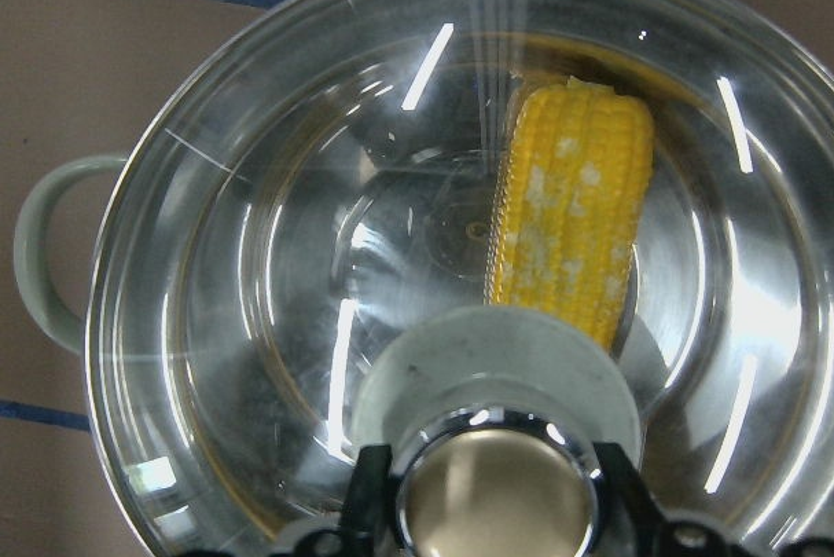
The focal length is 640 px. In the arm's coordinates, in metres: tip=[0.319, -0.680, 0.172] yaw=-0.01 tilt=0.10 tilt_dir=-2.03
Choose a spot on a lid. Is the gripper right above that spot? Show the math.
Lid: at (304, 211)
Where the gripper would land: (491, 483)
Error right in the picture ≈ -0.076 m
Error up in the picture ≈ 0.054 m
Picture right, in the arm's axes = (cos(yaw), sin(yaw)) = (cos(-0.01), sin(-0.01)) = (1.000, -0.010)
Picture up, in the arm's axes = (-sin(yaw), cos(yaw)) = (0.010, 1.000)
Move = error right × picture right + error up × picture up = -0.076 × (1.000, -0.010) + 0.054 × (0.010, 1.000) = (-0.075, 0.055) m
New position = tip + move = (0.319, -0.680) + (-0.075, 0.055) = (0.244, -0.625) m
Distance to move = √((-0.075)² + 0.055²) = 0.093 m
Lined up (within 0.02 m)? 0.093 ≥ 0.02, so no
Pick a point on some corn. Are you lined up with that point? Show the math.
Corn: at (575, 179)
Where the gripper would land: (491, 483)
Error right in the picture ≈ 0.030 m
Error up in the picture ≈ 0.070 m
Picture right, in the arm's axes = (cos(yaw), sin(yaw)) = (cos(-0.01), sin(-0.01)) = (1.000, -0.010)
Picture up, in the arm's axes = (-sin(yaw), cos(yaw)) = (0.010, 1.000)
Move = error right × picture right + error up × picture up = 0.030 × (1.000, -0.010) + 0.070 × (0.010, 1.000) = (0.031, 0.070) m
New position = tip + move = (0.319, -0.680) + (0.031, 0.070) = (0.350, -0.610) m
Distance to move = √(0.031² + 0.070²) = 0.077 m
Lined up (within 0.02 m)? 0.077 ≥ 0.02, so no
